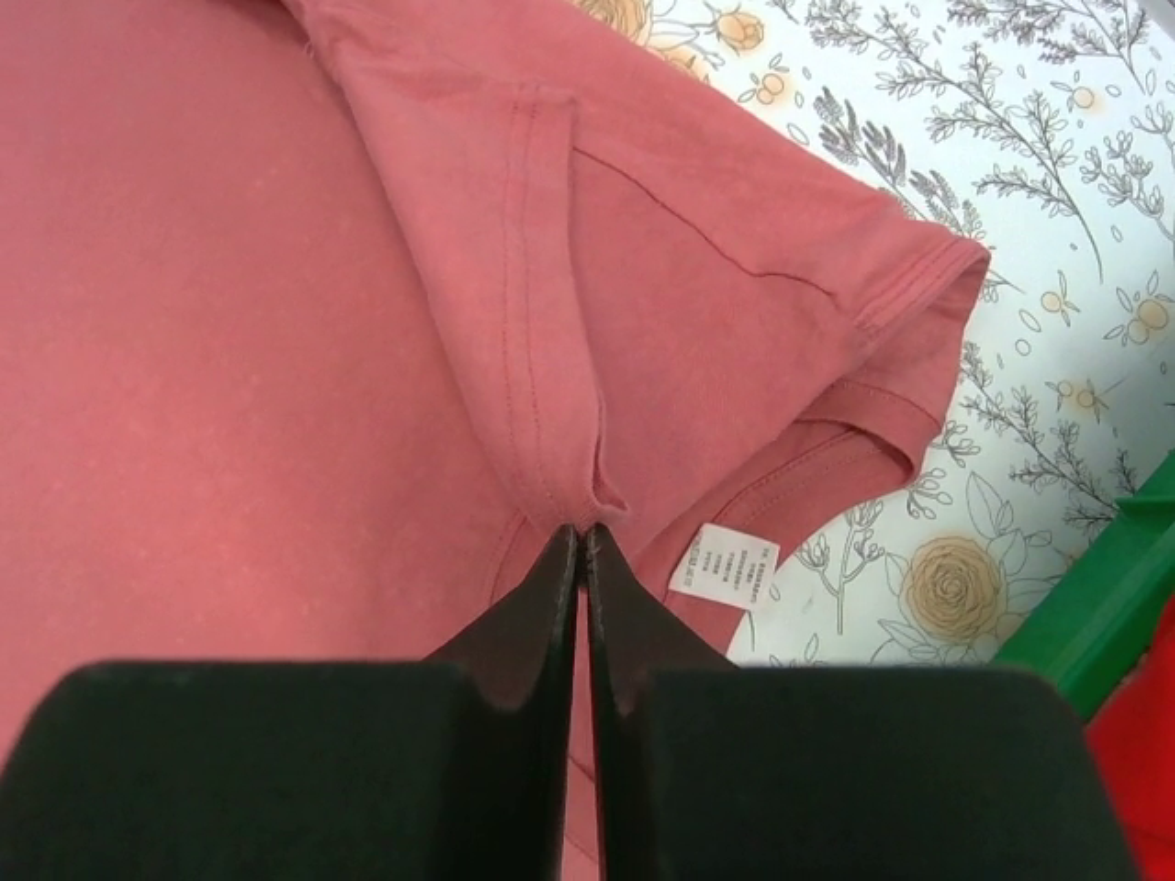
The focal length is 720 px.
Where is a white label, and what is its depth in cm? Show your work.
Pixel: (727, 568)
Edges: (685, 555), (770, 579)
Apparent span = √((770 − 685)² + (579 − 555)²) = 88 px
Real span ≈ 3.1 cm
Depth = focal length × real span ÷ apparent span = 720 × 3.1 ÷ 88 = 25.4 cm
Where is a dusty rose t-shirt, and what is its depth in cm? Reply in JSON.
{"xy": [390, 289], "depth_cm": 26.3}
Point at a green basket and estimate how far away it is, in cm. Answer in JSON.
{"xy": [1091, 628], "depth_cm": 21.4}
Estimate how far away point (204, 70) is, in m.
0.268
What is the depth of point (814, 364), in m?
0.244
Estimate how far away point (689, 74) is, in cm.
26.7
